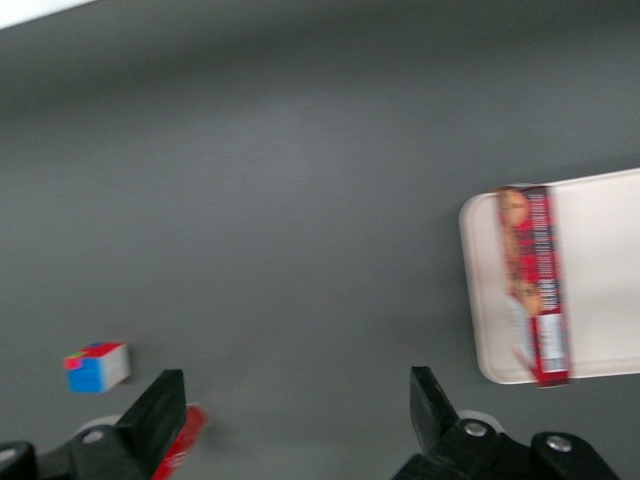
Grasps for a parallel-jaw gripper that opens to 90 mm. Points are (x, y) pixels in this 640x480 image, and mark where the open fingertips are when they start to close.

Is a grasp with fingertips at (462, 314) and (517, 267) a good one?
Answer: No

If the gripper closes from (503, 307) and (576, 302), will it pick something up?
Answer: Yes

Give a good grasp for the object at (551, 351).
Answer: [[504, 297], [567, 281]]

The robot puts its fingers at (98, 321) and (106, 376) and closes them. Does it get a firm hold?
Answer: No

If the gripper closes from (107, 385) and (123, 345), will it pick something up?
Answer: No

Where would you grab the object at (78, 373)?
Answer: [[99, 339], [109, 392]]

